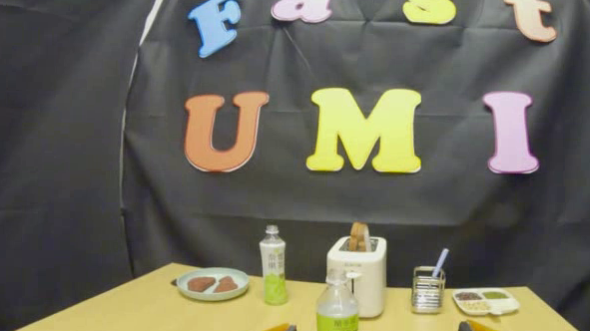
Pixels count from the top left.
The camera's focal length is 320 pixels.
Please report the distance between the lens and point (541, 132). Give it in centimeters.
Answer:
About 78.6 centimeters.
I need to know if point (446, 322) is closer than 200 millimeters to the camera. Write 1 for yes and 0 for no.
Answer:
0
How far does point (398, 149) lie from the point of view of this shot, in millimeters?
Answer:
About 933 millimeters.
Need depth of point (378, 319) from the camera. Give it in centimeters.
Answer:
About 61.9 centimeters.
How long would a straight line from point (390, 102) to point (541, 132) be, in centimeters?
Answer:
About 50.1 centimeters.
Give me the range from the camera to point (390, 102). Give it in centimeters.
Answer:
About 96.3 centimeters.
